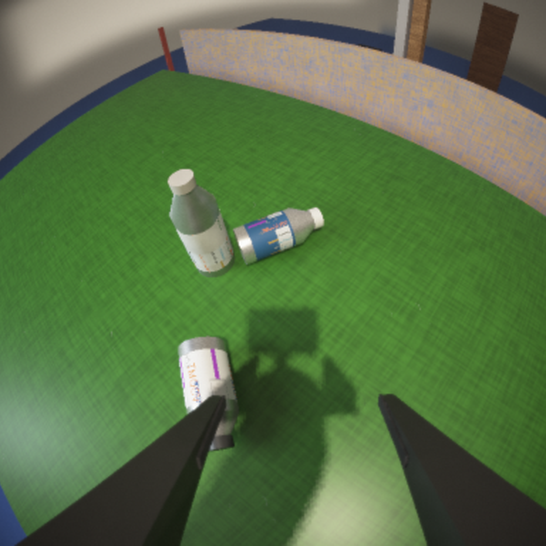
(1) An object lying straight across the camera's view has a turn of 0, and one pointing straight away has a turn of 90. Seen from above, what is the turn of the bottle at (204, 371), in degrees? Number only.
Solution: 77
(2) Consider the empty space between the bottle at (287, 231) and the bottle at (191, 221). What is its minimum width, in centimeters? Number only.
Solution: 1
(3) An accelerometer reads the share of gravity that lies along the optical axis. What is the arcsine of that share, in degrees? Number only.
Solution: 56
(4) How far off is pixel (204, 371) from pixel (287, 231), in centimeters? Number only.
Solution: 21
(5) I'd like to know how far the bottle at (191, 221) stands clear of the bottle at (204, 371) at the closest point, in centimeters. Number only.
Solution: 11
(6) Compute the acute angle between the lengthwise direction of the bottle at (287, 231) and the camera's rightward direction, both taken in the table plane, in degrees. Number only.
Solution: 22
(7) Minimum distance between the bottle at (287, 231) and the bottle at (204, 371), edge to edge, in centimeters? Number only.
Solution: 11
